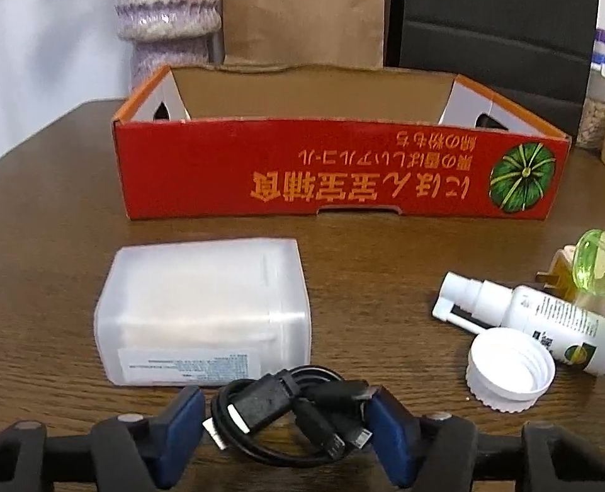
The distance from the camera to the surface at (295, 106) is fifty-one centimetres.
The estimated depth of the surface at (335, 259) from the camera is twenty-eight centimetres.
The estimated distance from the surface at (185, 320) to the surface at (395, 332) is eleven centimetres.
